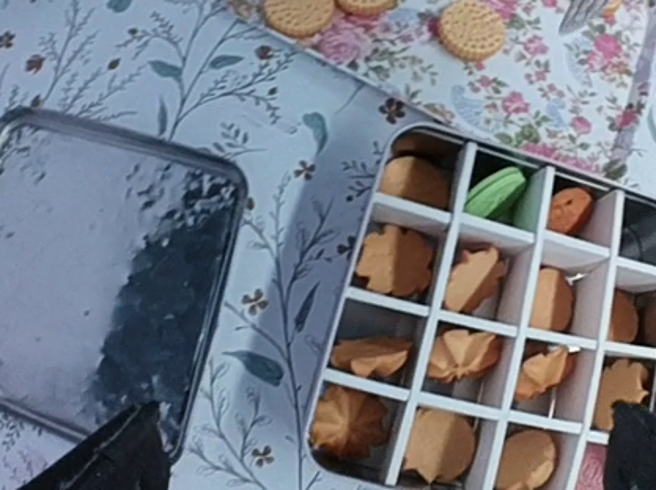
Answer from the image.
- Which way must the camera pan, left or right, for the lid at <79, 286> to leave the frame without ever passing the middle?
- Right
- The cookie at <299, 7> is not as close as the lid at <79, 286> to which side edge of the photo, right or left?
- Left
